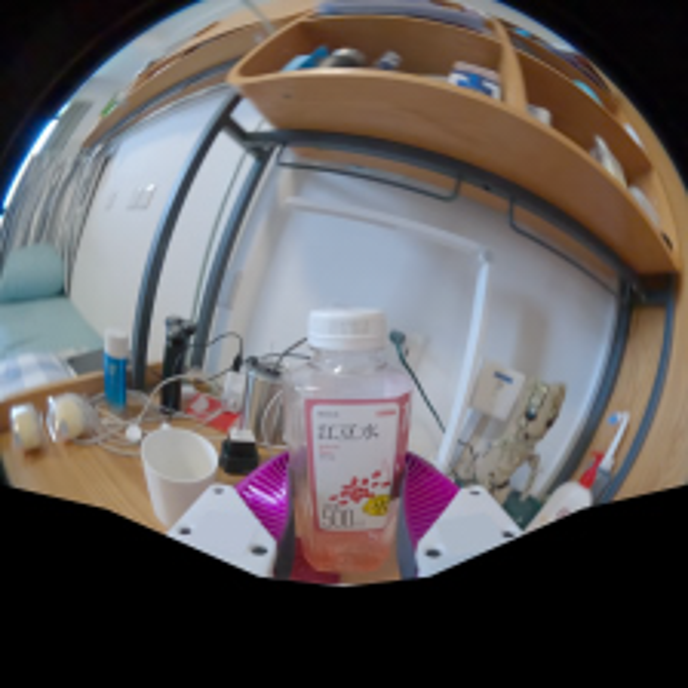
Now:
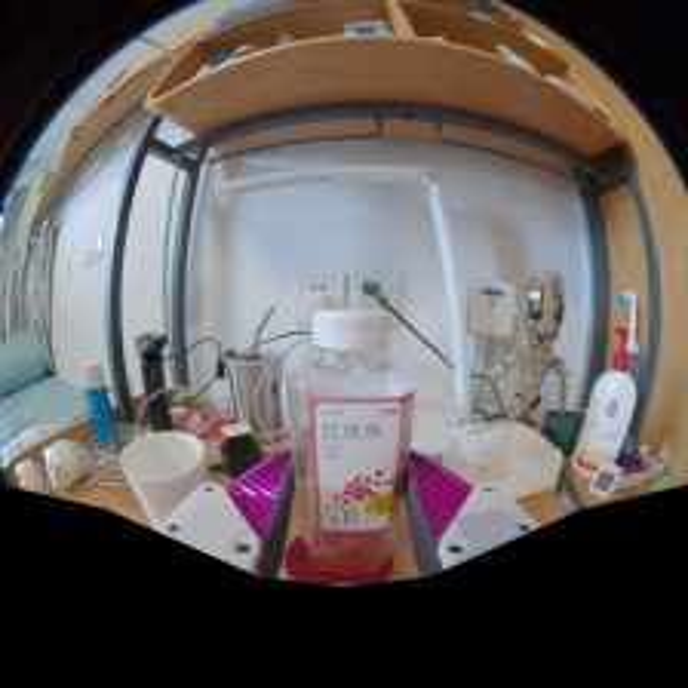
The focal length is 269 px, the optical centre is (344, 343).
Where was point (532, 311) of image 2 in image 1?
[528, 412]
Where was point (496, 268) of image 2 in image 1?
[514, 356]
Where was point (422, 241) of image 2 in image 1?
[457, 309]
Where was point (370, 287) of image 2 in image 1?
[396, 336]
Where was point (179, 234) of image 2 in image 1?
[232, 222]
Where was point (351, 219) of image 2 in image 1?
[400, 267]
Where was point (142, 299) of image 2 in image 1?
[178, 267]
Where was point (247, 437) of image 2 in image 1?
[250, 445]
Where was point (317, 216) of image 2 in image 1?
[370, 253]
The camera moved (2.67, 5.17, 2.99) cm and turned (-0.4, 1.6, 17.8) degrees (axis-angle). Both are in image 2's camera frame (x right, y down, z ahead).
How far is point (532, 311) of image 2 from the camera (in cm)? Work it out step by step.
Match in image 1: (528, 412)
Lens distortion: too large to triangulate
Depth ~ 26.3 cm
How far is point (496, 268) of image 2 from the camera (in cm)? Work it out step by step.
Match in image 1: (514, 356)
Lens distortion: too large to triangulate
Depth ~ 39.4 cm
